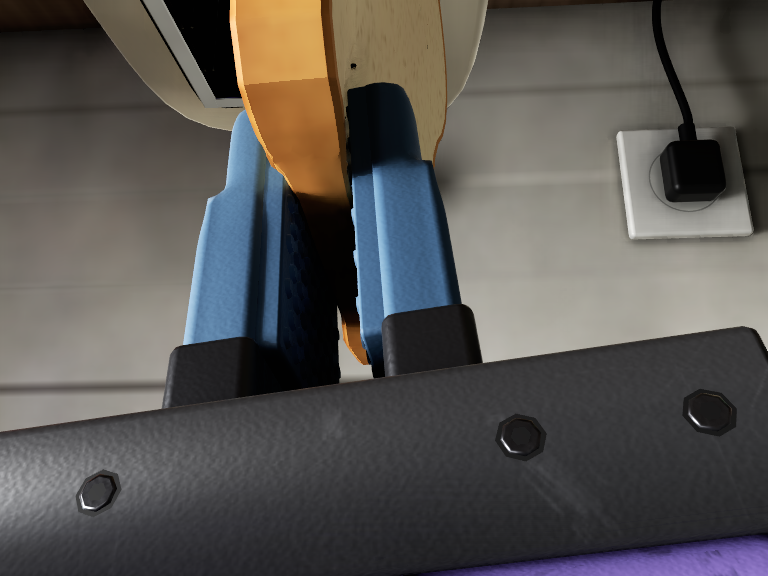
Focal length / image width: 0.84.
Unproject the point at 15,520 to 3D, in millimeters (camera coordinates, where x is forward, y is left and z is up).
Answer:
(66, 38, -24)

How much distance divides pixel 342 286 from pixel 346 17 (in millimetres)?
47

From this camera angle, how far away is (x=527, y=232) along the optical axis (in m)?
0.467

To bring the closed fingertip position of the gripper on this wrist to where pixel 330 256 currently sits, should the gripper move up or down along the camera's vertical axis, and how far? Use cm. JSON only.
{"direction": "down", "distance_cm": 1.8}

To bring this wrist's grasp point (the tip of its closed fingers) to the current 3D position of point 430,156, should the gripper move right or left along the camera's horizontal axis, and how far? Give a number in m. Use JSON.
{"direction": "right", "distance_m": 0.022}

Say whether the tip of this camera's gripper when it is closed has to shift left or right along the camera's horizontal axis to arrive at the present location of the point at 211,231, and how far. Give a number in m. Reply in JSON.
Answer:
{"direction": "left", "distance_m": 0.017}

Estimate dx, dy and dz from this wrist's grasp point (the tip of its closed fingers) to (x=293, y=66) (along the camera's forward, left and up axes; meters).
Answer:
(-0.045, 0.003, 0.006)

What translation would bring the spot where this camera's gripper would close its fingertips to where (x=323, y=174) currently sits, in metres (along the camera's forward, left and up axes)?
(-0.031, 0.000, -0.006)

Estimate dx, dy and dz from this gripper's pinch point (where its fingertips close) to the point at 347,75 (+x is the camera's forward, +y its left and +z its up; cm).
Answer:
(-1.5, -0.2, 1.4)

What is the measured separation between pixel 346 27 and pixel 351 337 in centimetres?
6.3

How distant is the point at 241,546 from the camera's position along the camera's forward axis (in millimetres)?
61

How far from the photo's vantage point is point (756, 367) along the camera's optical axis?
0.063 m

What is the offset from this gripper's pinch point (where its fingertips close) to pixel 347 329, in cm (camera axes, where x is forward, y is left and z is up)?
(0.6, -0.1, -3.2)

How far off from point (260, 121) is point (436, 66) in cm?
11.7

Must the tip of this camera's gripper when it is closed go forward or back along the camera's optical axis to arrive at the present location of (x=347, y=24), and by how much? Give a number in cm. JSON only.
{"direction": "back", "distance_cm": 2.6}

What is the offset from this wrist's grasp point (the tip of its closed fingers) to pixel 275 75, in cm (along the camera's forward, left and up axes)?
(-4.4, 0.5, 0.5)

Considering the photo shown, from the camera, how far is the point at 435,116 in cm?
19.2

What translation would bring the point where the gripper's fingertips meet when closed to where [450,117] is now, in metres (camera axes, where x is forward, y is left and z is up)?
(0.368, -0.060, 0.107)

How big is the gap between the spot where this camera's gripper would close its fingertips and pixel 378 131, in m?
0.026

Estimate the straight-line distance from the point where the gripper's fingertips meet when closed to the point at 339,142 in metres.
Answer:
0.036
